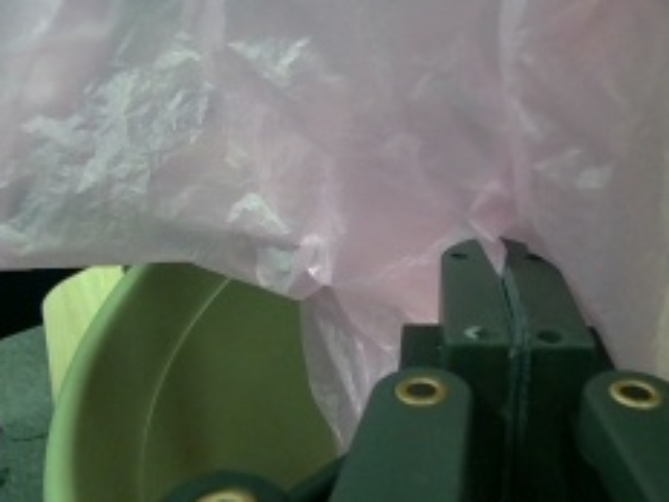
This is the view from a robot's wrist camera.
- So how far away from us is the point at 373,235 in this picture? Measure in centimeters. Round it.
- about 13 cm
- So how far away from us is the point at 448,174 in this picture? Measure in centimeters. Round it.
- about 12 cm
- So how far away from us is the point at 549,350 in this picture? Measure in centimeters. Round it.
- about 7 cm
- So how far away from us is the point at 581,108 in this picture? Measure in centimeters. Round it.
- about 9 cm
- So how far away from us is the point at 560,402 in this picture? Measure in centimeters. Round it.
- about 8 cm
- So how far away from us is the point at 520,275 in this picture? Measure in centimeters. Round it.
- about 9 cm
